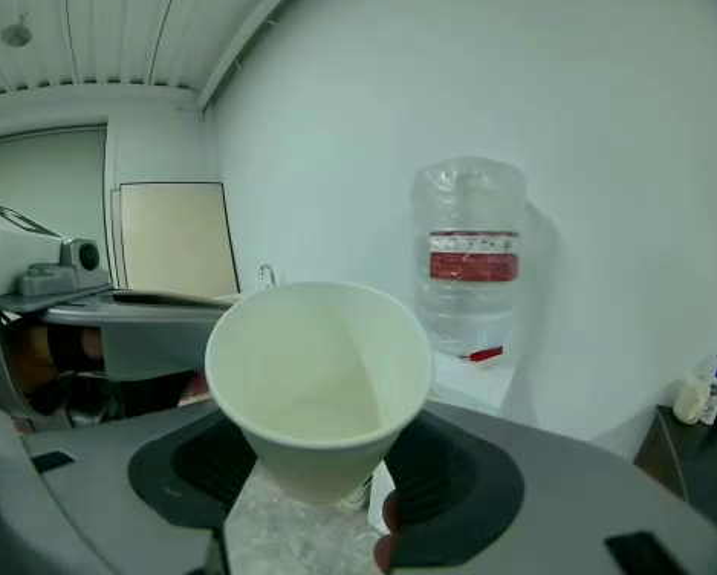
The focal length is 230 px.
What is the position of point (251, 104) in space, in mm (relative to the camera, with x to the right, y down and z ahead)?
(-691, -1266, 1214)

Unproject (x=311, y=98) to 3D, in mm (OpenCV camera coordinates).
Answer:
(-196, -909, 902)

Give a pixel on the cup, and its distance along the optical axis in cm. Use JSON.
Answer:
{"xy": [320, 384], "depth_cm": 9.0}

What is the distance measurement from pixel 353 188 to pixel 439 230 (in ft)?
1.726

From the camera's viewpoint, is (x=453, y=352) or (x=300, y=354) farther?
(x=453, y=352)

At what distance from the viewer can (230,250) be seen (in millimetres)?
1760

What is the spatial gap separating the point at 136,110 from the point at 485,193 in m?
2.788

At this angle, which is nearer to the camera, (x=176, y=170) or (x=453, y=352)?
(x=453, y=352)

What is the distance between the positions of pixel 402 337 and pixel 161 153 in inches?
100.49

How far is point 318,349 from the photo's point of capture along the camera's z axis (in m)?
0.088

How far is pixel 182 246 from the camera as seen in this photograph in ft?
4.809

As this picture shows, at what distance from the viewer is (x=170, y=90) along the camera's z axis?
1.337 m

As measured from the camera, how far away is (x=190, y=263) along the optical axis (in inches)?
59.59

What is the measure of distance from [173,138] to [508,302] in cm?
268.8

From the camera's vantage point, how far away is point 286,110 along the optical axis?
101.9 cm

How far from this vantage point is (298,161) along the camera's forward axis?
40.96 inches

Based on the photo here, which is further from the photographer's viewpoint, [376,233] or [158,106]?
[158,106]

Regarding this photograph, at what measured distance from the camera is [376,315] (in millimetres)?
83
